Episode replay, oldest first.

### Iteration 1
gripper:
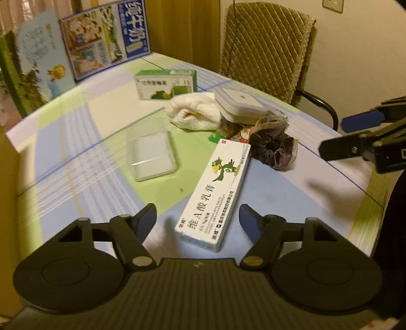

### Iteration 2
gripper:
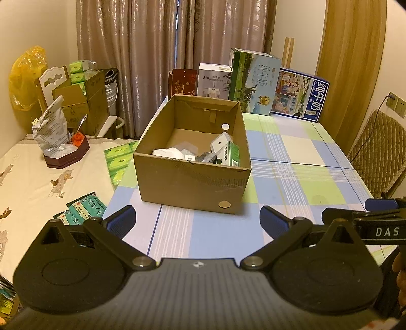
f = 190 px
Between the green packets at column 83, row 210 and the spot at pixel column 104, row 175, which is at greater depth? spot at pixel column 104, row 175
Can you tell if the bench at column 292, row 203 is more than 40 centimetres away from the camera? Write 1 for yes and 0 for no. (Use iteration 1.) 0
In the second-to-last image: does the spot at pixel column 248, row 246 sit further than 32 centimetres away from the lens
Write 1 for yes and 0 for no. 0
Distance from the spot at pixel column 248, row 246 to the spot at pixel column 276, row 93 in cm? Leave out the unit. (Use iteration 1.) 74.3
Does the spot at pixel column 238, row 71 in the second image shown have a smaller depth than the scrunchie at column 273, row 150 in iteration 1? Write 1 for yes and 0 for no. 0
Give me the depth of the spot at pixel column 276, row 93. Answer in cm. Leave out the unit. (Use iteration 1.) 73.7
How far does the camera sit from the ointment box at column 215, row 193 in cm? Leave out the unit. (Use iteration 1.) 17.8
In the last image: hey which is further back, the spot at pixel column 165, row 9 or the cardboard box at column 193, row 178 spot at pixel column 165, row 9
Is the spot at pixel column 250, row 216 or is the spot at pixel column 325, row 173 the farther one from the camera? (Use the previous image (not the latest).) spot at pixel column 325, row 173
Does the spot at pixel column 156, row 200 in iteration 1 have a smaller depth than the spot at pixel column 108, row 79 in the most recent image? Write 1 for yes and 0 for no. 1
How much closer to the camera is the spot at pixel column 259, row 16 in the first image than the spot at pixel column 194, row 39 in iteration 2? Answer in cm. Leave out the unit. 80.1
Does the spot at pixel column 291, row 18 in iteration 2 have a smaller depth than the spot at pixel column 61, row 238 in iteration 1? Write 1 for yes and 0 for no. 0
